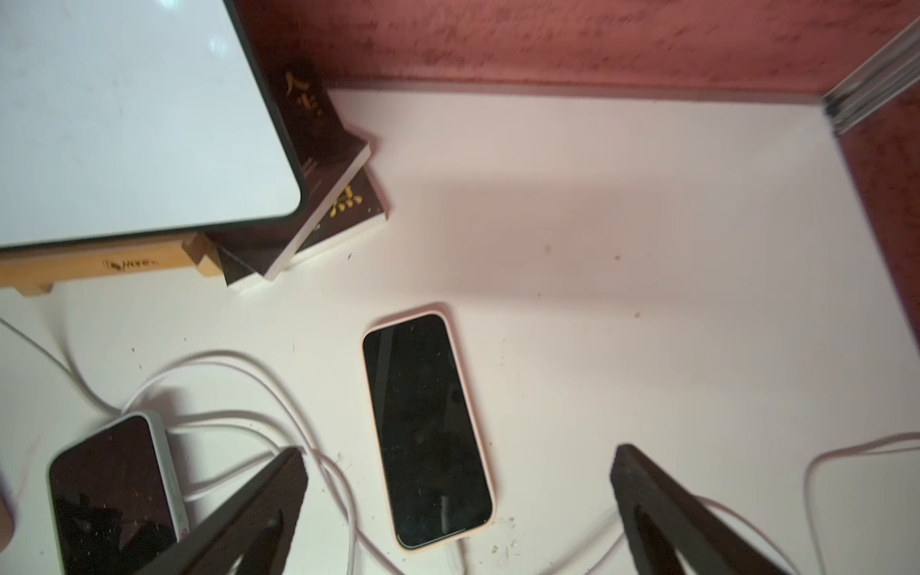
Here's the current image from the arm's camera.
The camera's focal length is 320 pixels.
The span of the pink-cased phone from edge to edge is 75 millimeters.
